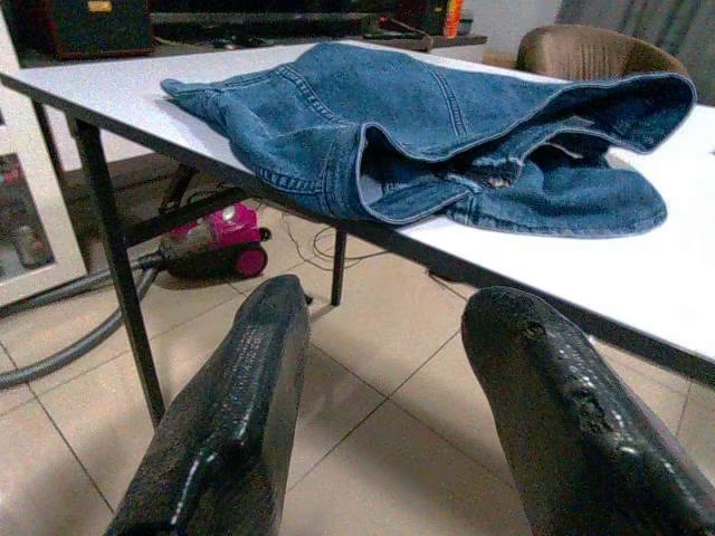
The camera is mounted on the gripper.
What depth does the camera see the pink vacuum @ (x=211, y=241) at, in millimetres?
About 1255 millimetres.

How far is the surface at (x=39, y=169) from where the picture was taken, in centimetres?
The camera is 105.6 centimetres from the surface at (x=39, y=169).

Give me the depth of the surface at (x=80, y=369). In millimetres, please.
Roughly 1019 millimetres.

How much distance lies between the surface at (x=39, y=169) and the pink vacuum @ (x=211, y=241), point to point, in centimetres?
My estimate is 42.6 centimetres.

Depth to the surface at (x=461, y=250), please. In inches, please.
Maybe 10.4 inches.

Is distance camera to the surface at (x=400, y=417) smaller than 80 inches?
Yep.

